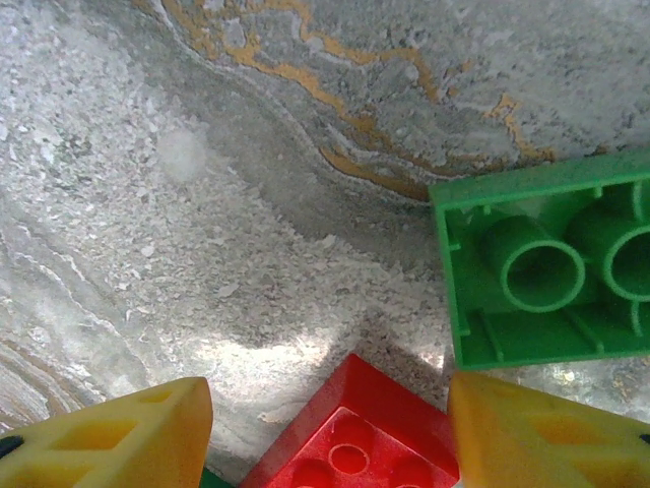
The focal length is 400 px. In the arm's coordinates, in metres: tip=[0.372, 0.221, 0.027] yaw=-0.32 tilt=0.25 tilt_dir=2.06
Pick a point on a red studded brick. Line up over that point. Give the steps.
Red studded brick: at (350, 442)
Going straight down, the gripper lands at: (330, 394)
Error right in the image ≈ 0.006 m
Error up in the image ≈ -0.003 m
Image right, in the arm's axes = (cos(yaw), sin(yaw)) = (cos(-0.32), sin(-0.32)) = (0.949, -0.315)
Image up, in the arm's axes = (-sin(yaw), cos(yaw)) = (0.315, 0.949)
Move = error right × image right + error up × image up = 0.006 × (0.949, -0.315) + (-0.003) × (0.315, 0.949) = (0.005, -0.005) m
New position = tip + move = (0.372, 0.221) + (0.005, -0.005) = (0.377, 0.216) m
Length of the move = √(0.005² + (-0.005)²) = 0.007 m
Lined up before moving (within 0.02 m)? 0.007 < 0.02, so yes
